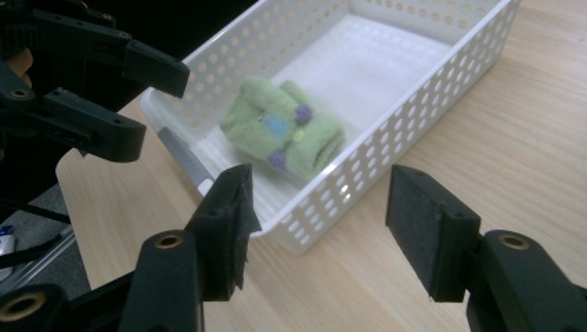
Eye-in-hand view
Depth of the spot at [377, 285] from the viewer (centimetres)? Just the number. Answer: 21.4
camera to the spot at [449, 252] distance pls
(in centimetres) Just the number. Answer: 7.1
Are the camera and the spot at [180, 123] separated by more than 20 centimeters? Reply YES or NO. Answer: YES.
